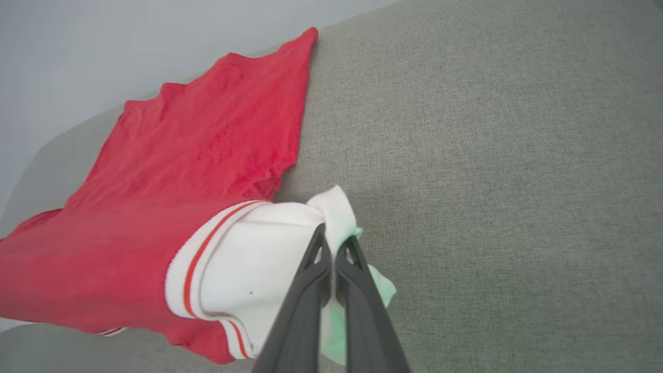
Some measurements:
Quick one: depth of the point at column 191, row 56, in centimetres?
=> 57.2 cm
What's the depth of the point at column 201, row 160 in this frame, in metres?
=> 0.293 m
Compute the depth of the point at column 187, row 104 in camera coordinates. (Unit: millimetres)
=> 362 mm
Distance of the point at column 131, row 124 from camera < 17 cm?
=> No
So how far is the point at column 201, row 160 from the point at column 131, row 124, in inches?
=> 8.1 in
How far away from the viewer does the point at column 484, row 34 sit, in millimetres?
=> 262 mm
